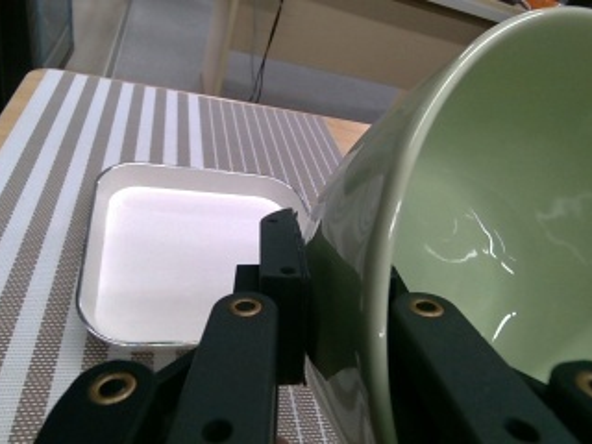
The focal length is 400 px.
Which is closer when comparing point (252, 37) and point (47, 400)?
point (47, 400)

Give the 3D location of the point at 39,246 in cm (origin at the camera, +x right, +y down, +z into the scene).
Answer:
(-15.3, 1.5, 23.0)

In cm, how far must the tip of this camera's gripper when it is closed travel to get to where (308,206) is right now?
23.4

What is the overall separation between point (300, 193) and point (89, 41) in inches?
84.09

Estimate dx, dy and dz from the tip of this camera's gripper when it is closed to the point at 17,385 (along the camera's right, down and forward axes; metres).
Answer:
(-0.130, 0.068, 0.060)

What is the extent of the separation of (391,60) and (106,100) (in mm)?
1519

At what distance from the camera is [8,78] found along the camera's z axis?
1125mm

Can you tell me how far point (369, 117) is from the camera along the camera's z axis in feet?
7.701

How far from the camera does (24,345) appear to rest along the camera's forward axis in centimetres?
18.7

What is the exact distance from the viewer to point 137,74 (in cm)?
187.4

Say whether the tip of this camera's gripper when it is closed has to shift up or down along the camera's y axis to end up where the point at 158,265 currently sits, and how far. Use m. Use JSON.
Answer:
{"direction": "down", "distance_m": 0.021}

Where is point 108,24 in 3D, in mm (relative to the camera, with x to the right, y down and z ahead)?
(-1076, -1129, 2218)

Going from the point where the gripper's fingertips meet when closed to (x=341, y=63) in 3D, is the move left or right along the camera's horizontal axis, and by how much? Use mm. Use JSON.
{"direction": "right", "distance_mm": 177}

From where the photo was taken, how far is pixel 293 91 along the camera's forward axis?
89.90 inches

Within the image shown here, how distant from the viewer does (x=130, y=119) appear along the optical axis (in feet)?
1.190

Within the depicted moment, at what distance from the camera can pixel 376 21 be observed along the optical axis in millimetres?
1533

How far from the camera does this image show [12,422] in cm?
16.2

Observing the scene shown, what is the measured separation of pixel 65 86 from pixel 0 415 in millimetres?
313

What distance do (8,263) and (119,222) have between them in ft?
0.222

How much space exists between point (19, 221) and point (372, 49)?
160.9cm

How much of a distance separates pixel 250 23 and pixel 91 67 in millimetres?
851

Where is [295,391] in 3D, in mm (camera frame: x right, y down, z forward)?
(-1, 91, 216)

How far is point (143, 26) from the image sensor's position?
236.3 centimetres

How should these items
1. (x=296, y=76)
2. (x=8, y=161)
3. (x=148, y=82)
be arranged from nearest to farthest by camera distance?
(x=8, y=161) → (x=148, y=82) → (x=296, y=76)

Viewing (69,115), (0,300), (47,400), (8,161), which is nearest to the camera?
(47,400)

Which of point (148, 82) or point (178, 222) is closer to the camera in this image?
point (178, 222)

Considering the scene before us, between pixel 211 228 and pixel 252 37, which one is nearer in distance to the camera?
pixel 211 228
